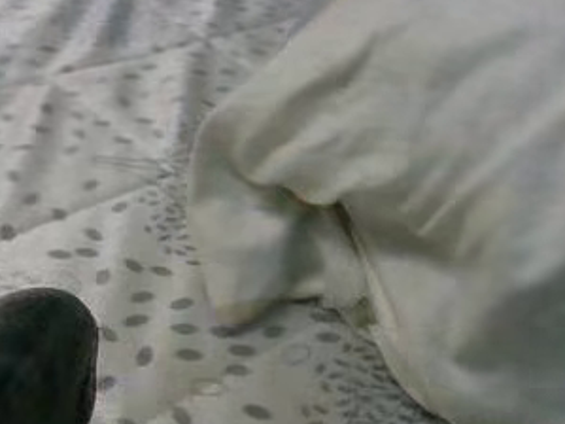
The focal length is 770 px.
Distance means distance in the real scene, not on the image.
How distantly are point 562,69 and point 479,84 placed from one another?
0.022 m

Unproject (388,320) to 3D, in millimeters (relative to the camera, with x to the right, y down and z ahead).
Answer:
(35, 36, 249)

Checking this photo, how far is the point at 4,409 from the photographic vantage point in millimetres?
71

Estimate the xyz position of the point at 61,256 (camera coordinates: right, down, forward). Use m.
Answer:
(-0.083, 0.017, 0.292)

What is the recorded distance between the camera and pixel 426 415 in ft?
0.838

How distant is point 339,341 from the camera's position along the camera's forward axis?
0.910ft

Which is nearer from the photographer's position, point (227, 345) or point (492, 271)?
point (492, 271)

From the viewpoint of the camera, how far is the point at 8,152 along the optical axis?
33.9 centimetres

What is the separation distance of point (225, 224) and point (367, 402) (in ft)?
0.268

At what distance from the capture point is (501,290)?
21.1cm

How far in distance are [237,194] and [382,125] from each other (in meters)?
0.068

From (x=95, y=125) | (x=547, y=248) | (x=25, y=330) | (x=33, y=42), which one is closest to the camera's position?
(x=25, y=330)

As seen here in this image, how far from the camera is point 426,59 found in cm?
23.2

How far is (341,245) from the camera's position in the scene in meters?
0.270

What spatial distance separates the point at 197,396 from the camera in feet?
0.810

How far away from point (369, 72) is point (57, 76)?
0.208m

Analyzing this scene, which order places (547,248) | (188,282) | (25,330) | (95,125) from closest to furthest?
(25,330) < (547,248) < (188,282) < (95,125)

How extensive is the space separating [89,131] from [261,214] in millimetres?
121

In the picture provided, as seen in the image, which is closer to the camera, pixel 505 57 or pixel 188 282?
pixel 505 57

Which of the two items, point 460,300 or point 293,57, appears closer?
point 460,300

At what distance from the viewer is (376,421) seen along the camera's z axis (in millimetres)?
250

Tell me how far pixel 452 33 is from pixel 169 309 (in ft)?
0.440

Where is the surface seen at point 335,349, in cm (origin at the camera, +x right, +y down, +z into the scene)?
(1.9, 5.0, 27.4)
